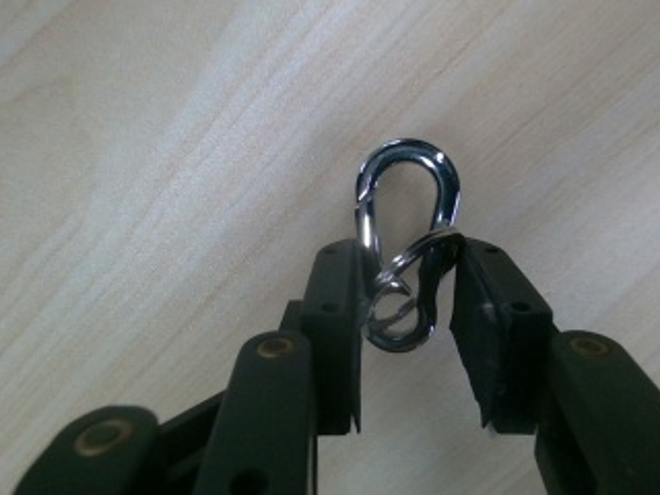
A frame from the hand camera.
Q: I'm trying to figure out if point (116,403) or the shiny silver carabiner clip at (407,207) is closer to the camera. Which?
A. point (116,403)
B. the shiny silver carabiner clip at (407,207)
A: B
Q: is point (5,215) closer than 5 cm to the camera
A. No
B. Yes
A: A
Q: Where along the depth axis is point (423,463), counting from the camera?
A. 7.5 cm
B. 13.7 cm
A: B
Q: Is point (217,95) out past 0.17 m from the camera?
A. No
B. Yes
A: A
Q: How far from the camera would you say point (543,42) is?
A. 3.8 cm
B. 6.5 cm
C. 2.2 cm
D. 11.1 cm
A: D
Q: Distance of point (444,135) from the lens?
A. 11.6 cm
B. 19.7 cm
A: A
